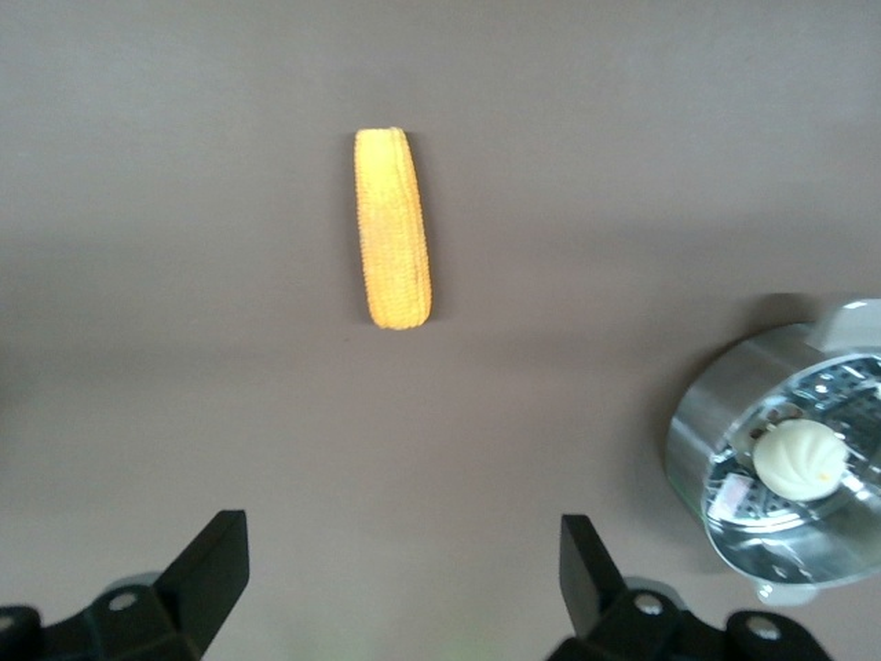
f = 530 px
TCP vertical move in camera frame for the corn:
up
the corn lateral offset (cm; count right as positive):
-3
